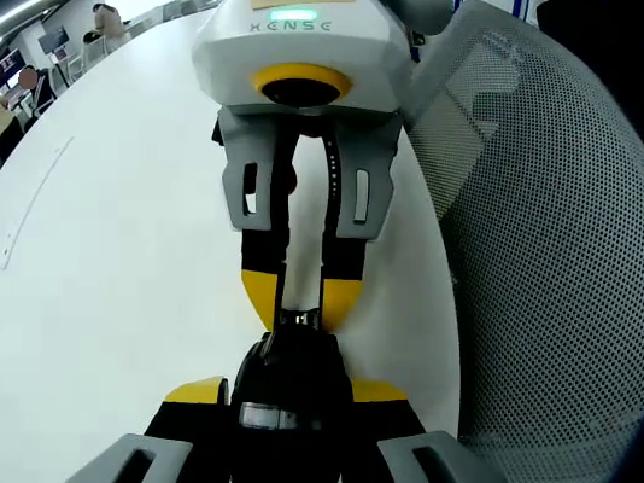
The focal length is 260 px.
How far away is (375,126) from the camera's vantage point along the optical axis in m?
0.110

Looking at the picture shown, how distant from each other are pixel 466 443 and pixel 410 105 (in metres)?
0.379

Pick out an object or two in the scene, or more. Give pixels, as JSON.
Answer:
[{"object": "grey mesh chair", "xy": [552, 312]}]

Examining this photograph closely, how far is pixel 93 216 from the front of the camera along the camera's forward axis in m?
0.206

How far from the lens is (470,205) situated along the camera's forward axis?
8.33 inches

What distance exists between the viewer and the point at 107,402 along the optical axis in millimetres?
120

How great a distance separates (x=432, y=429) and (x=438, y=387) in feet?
0.105

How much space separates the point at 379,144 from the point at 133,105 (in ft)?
1.567

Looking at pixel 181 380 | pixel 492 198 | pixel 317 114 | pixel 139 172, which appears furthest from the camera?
pixel 139 172

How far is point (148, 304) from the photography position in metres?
0.165

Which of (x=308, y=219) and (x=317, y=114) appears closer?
(x=317, y=114)

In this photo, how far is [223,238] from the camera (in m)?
0.196

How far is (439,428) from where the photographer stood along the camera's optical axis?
13.2 centimetres

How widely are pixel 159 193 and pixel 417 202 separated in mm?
252

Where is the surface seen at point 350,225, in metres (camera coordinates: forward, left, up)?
(0.127, -0.014, 0.008)

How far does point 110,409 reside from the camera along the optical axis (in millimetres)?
117

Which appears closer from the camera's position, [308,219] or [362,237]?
[362,237]

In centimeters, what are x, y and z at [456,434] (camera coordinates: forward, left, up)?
(12.8, -10.4, -13.7)
